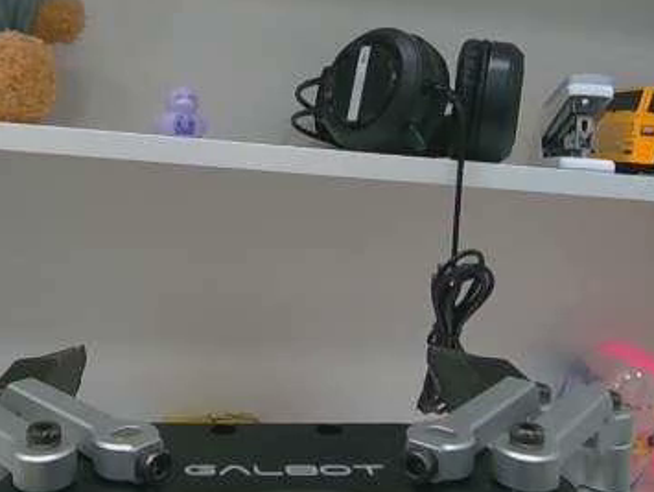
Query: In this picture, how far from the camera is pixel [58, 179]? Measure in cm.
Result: The camera is 67.6 cm from pixel [58, 179].
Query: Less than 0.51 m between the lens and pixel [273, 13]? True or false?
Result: false
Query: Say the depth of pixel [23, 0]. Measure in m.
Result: Maybe 0.563 m.
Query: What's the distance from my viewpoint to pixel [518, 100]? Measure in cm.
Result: Approximately 56.3 cm.
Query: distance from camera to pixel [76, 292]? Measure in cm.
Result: About 69.6 cm from the camera.
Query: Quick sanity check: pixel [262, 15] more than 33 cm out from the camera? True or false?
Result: true
